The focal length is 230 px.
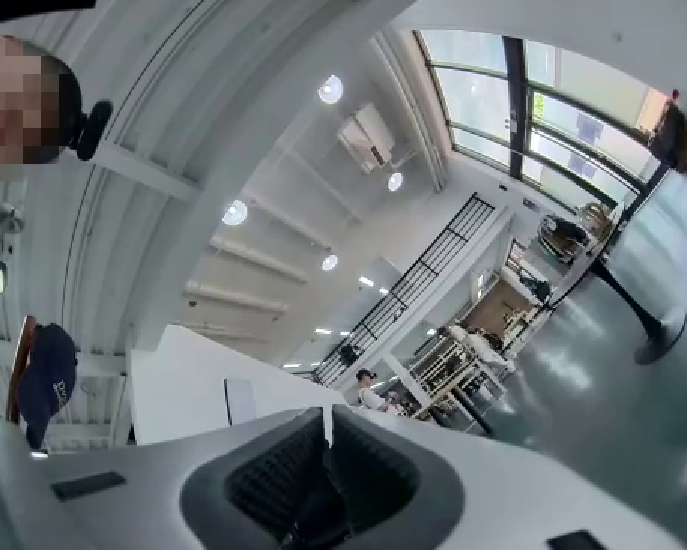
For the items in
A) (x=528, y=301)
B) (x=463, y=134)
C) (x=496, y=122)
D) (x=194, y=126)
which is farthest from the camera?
(x=528, y=301)

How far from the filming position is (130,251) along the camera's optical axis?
1.336 m

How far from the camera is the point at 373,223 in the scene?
780.1cm

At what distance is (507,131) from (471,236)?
298.7 centimetres

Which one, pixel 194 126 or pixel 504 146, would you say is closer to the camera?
pixel 194 126

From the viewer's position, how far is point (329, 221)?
7218 mm

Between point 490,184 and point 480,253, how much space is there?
77.27 inches

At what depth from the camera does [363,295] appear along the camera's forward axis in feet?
25.757

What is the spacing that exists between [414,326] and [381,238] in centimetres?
309.3

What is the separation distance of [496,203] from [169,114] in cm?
765.6

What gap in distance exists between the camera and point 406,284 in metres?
7.224

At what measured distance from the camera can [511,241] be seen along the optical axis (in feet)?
22.176

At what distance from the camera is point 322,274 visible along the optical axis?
814.3cm

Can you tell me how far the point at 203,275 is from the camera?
5.652 meters

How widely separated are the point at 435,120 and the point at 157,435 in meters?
7.969

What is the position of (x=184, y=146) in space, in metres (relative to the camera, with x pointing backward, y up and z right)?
(-1.228, 0.895, -1.039)

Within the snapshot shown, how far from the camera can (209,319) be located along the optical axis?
21.632ft

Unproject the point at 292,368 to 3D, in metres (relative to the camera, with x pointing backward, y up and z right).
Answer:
(-8.400, -3.730, -2.003)

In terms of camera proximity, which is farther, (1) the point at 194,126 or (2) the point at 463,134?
(2) the point at 463,134

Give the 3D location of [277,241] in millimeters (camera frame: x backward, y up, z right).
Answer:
(-6613, 1033, -1959)

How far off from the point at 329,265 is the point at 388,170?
3600 millimetres

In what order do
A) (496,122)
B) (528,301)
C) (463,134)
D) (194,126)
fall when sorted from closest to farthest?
1. (194,126)
2. (496,122)
3. (463,134)
4. (528,301)
